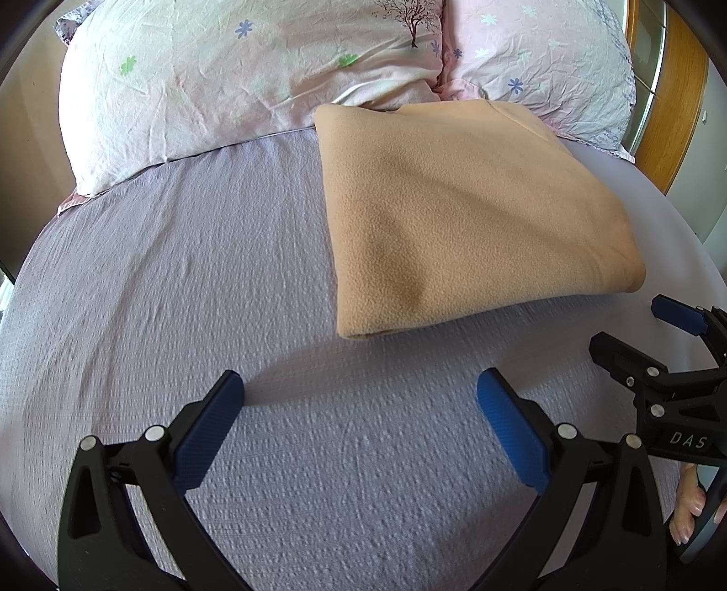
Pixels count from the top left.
Need depth of the spot at 168,263 from the camera. Report lengths in centimeters. Leave out the unit. Answer: 16.4
what is distance between the spot at 249,193 and the tan fleece garment near 459,212
Report lengths in centimeters. Leave out the unit. Answer: 16.4
For the lilac bedsheet near 180,272 and the tan fleece garment near 459,212, whose distance to the camera is larger? Answer: lilac bedsheet
What is the depth value of the spot at 522,432 in centimeters? Leave out the unit. Answer: 7.2
distance from camera to the spot at 447,88 in centimeters? Leave out the unit. Answer: 28.9
